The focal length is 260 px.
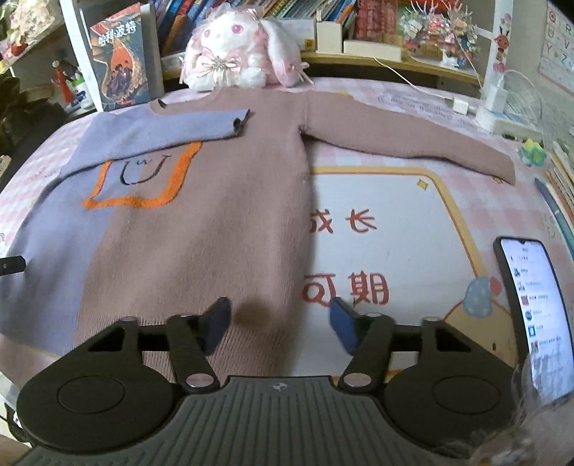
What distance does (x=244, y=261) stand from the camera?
7.60 inches

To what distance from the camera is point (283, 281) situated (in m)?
0.18

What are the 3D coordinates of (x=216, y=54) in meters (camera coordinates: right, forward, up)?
(-0.107, 0.376, 0.320)

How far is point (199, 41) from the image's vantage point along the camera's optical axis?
0.38 metres

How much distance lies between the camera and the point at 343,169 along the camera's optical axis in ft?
0.85

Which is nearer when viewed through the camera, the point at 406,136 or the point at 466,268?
the point at 466,268

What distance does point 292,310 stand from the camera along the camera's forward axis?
0.17 metres

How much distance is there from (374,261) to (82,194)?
336 millimetres

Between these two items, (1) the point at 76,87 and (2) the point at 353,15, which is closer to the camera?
(2) the point at 353,15

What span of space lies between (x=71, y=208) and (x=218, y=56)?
1.103 ft

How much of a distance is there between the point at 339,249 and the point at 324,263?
17 mm

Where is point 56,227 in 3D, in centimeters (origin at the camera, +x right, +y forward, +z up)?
(-25.8, 23.4, 1.3)

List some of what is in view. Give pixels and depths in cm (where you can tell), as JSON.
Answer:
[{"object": "sweater", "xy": [201, 215], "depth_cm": 22.2}, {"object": "phone", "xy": [527, 308]}]

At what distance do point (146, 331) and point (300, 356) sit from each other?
102mm

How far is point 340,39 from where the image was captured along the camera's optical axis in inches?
16.49

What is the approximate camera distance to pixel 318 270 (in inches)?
7.48

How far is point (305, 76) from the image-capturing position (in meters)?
0.42

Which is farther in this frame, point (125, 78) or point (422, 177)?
point (125, 78)
